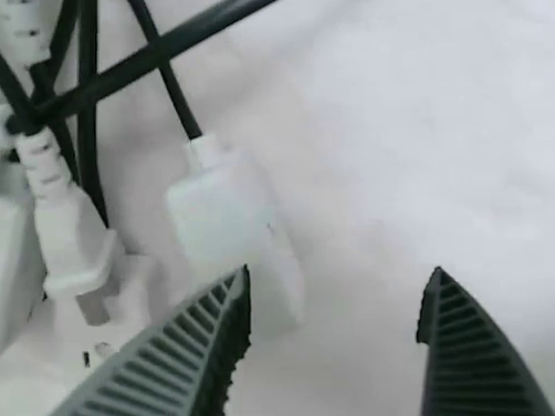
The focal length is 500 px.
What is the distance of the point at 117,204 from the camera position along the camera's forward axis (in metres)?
0.153

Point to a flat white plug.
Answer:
[229,219]

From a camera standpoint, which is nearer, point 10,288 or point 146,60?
point 146,60

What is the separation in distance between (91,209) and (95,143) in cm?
1.9

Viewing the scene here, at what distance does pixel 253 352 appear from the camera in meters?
0.179

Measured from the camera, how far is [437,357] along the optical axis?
95 mm

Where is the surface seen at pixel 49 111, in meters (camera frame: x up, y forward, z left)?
(0.023, 0.119, 0.054)

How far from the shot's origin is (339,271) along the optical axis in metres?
0.162

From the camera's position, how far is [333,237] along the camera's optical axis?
15.7cm

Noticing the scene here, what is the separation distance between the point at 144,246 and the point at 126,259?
1.2 cm

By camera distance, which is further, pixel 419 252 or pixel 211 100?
pixel 419 252

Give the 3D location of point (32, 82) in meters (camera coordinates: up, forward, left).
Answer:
(0.031, 0.124, 0.061)

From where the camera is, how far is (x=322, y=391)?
0.187 meters

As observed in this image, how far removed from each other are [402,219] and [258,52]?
2.60 inches

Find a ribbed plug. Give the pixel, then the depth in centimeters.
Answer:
(70, 248), 13.3 centimeters

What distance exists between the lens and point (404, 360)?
0.587 feet

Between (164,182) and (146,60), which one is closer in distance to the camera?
(146,60)

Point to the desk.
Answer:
(500, 105)

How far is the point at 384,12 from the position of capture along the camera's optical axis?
126 millimetres

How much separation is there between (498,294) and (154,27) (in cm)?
13.4

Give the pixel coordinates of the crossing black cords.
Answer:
[202,27]
